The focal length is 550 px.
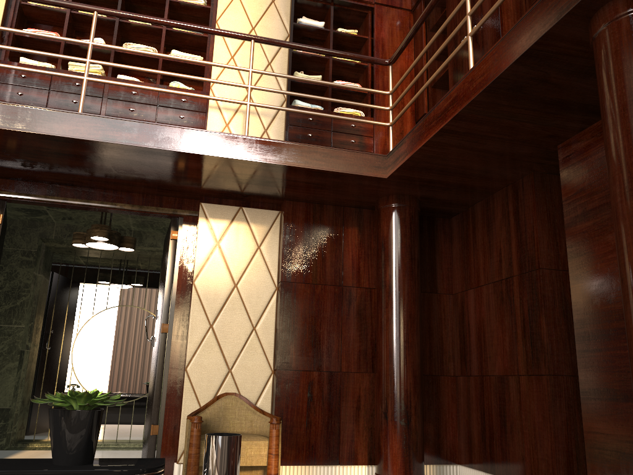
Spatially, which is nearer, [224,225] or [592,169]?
[592,169]

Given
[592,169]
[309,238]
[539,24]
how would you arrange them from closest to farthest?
1. [539,24]
2. [592,169]
3. [309,238]

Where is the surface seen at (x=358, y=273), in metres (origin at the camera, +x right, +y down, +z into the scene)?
(0.31, 0.26, 4.05)

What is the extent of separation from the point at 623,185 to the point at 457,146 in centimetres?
137

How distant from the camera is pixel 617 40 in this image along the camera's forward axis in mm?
1861

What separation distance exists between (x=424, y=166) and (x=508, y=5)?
4.15 feet

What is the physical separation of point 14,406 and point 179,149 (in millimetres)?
3134

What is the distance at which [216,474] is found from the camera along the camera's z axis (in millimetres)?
1395

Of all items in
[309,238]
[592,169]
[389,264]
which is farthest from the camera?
[309,238]

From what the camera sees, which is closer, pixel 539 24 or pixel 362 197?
pixel 539 24

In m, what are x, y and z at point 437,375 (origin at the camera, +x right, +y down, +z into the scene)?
(0.89, 1.02, 4.03)

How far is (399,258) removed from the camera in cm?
376

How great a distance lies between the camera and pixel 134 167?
3.51 m

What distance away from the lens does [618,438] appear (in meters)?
2.17

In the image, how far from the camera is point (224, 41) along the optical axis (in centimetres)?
435

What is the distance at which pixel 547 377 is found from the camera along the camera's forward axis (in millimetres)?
3079

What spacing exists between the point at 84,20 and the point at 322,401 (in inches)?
135

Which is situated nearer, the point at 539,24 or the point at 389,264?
the point at 539,24

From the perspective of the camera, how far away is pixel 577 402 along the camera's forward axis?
3.07 metres

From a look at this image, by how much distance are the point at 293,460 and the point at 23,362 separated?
285 centimetres

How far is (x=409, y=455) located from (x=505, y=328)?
3.31 ft

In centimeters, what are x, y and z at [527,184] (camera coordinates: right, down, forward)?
(132, -33, 343)

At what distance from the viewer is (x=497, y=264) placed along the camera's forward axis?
3651mm
